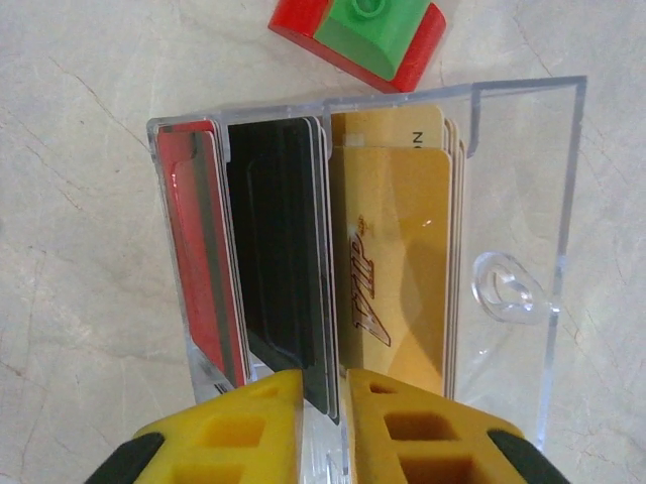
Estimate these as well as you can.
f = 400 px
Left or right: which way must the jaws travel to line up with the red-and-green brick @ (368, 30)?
right
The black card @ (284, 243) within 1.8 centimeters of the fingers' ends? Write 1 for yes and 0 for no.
0
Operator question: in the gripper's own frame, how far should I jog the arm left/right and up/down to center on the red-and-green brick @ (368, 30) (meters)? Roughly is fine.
right by 0.01 meters, up by 0.08 meters
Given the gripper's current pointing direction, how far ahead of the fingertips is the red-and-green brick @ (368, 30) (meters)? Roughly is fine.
0.06 meters
